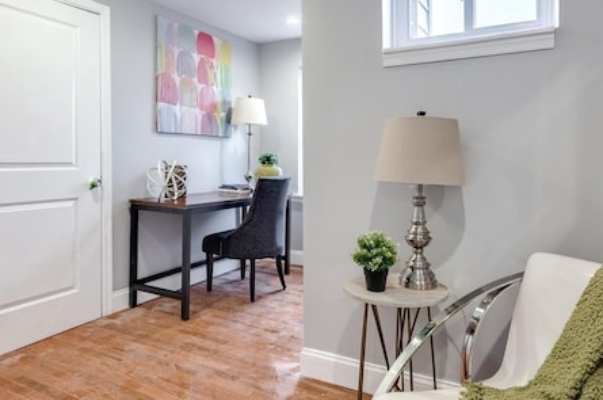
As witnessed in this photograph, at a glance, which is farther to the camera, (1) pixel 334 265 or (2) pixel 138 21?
(2) pixel 138 21

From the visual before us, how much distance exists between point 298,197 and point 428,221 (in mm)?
2553

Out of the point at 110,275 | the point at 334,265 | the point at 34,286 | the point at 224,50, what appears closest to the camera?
the point at 334,265

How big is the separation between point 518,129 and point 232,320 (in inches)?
83.6

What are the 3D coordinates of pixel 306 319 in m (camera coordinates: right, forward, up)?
(0.03, 2.28, -0.59)

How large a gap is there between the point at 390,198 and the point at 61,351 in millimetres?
1999

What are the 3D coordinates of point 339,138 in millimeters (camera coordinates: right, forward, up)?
(180, 2138, 292)

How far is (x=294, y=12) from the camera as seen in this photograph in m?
3.58

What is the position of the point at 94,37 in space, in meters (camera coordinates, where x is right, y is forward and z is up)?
(-1.35, 2.85, 1.06)

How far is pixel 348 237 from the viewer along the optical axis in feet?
7.05

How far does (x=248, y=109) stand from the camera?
405 centimetres

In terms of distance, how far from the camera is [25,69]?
8.08 ft

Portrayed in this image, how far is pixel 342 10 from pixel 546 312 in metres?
1.52

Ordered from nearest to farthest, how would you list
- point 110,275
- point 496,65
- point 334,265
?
point 496,65
point 334,265
point 110,275

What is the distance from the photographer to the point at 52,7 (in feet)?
8.46

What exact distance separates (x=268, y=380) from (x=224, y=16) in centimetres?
284

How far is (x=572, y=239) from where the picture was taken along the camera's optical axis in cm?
174

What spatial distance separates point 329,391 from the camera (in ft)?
7.03

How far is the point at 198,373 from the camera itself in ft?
7.51

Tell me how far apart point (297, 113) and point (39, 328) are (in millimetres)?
2863

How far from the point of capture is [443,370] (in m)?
1.99

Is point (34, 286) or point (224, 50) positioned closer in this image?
point (34, 286)

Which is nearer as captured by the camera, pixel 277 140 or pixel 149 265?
pixel 149 265
